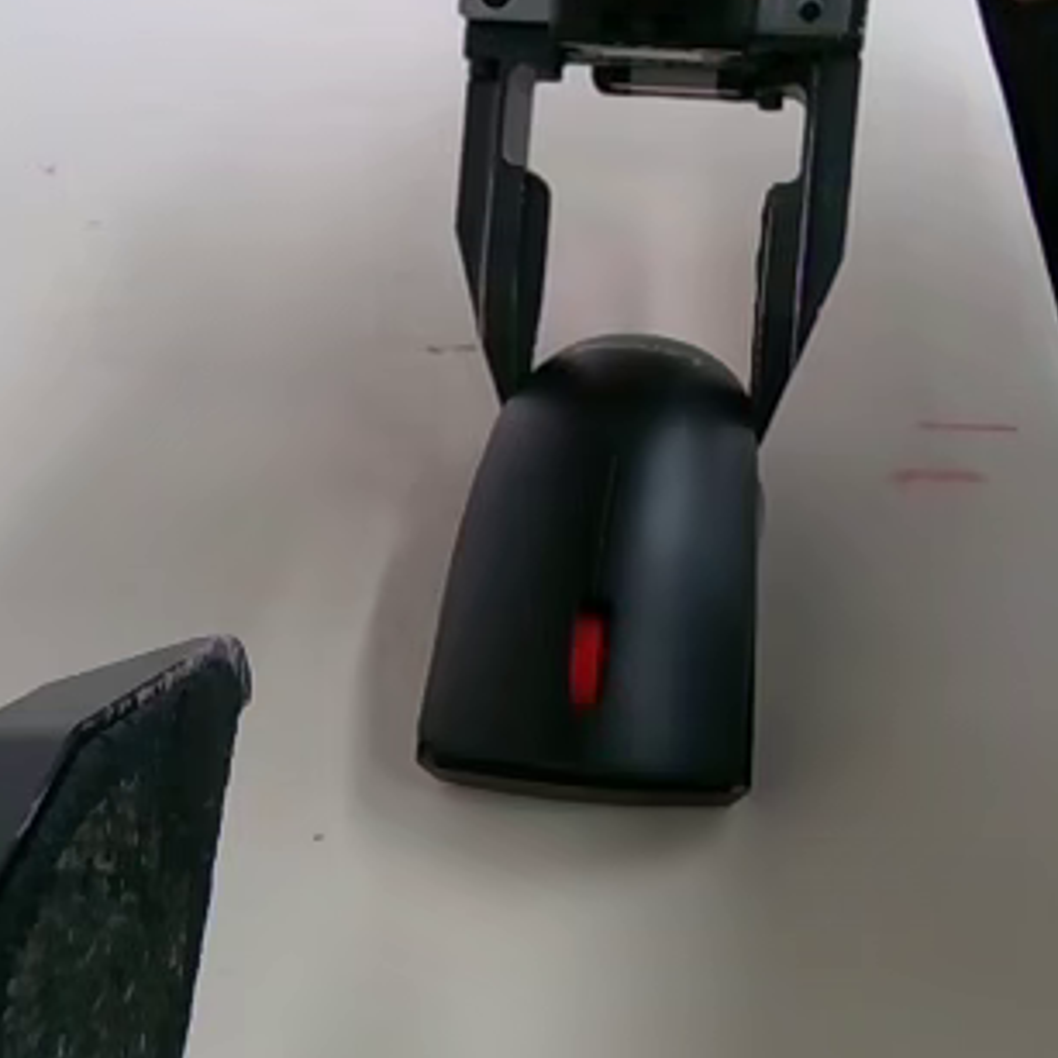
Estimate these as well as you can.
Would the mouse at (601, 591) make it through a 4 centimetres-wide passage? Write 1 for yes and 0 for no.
0
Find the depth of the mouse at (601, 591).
9.6 inches
